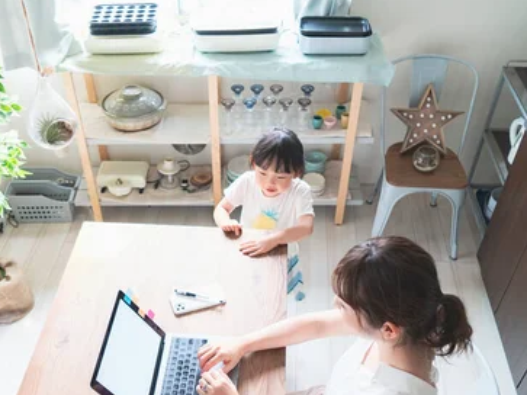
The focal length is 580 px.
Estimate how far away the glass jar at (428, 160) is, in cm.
263.9
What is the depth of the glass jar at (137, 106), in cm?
267.6
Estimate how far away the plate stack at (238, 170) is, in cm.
297.7
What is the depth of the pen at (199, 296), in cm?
157.5
